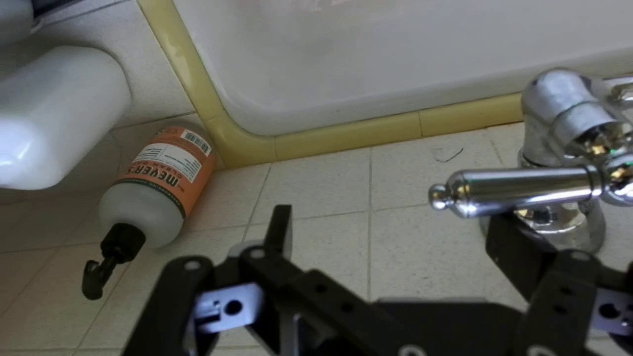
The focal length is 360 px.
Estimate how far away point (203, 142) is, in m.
0.363
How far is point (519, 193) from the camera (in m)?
0.130
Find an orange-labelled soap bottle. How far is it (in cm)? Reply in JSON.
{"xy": [163, 166], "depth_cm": 31.4}
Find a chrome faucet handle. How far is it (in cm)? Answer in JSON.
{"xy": [515, 193], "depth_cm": 13.0}
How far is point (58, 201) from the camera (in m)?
0.456
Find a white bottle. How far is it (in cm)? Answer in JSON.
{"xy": [60, 116], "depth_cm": 26.9}
